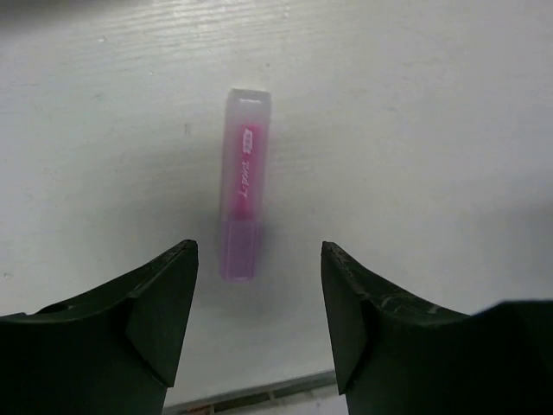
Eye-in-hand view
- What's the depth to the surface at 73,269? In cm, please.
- About 21.2 cm
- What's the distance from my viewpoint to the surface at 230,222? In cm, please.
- About 21.1 cm
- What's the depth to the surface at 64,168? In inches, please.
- About 7.5 in
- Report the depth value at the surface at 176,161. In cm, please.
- About 19.9 cm
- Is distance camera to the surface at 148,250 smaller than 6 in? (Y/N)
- N
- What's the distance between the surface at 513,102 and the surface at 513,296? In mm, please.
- About 161 mm
